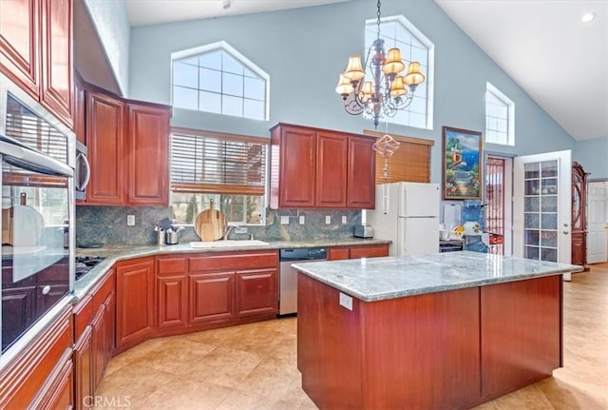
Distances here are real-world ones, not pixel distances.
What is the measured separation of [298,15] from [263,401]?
4.55 m

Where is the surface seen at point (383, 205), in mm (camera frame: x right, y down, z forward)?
(1107, 0, 4516)

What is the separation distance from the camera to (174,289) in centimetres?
318

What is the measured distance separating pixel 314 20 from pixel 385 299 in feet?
13.9

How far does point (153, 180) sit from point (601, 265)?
9398 mm

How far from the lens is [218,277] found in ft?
11.1

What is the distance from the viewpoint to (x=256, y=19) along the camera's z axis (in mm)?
4199

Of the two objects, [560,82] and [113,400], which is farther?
[560,82]

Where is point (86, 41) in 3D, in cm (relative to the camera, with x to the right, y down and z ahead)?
(-145, -109, 215)

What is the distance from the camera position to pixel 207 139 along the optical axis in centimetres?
392

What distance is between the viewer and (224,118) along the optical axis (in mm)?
4023

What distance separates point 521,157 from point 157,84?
652 cm

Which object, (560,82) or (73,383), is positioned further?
(560,82)

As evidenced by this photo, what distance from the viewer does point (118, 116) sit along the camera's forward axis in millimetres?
3084

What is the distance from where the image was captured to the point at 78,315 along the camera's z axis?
1.59 metres

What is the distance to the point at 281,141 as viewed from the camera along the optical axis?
398 centimetres

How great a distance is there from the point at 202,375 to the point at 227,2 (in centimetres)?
366

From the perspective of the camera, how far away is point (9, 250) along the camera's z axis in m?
0.92

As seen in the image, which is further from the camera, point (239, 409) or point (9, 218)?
point (239, 409)

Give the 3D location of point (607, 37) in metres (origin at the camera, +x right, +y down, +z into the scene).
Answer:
(4.88, -2.69, 5.20)

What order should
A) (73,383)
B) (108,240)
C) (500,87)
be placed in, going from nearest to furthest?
(73,383)
(108,240)
(500,87)

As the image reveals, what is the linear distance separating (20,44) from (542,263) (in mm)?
3158

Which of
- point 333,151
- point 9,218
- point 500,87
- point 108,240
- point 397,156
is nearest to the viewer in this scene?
point 9,218
